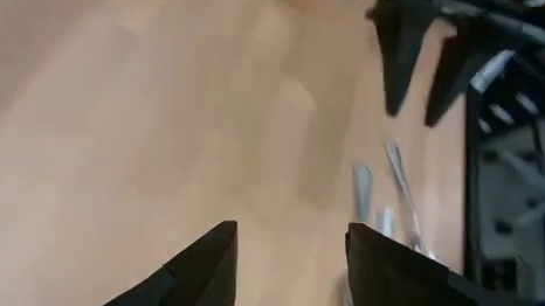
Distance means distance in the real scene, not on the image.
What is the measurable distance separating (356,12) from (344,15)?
2.6 cm

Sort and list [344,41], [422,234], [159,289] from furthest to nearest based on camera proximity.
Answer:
[344,41] > [422,234] > [159,289]

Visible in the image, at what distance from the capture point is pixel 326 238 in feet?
1.174

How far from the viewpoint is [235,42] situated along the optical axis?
15.73 inches

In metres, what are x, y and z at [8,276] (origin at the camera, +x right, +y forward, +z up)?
(-0.167, 0.222, -0.078)

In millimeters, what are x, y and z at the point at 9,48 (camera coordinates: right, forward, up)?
(-202, 280, 81)

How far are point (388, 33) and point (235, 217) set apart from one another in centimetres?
18.4

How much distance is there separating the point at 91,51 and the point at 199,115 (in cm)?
10.4

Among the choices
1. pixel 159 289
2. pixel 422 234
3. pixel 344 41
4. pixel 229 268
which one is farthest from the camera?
pixel 344 41

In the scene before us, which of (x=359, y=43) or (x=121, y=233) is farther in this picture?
(x=359, y=43)

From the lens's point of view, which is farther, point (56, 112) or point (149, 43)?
point (149, 43)

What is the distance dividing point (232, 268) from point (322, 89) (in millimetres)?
363

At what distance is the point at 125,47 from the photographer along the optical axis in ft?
1.088

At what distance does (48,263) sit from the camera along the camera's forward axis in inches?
9.30

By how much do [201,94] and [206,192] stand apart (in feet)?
0.314

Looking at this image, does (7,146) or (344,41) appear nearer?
(7,146)

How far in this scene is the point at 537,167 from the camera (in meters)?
2.208

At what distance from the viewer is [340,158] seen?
0.410 metres

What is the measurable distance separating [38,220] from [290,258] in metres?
0.201

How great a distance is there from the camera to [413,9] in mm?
253

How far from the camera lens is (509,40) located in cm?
26.3

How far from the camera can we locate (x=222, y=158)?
0.336 meters

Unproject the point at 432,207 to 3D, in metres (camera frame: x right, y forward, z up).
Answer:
(0.185, 0.452, -0.064)
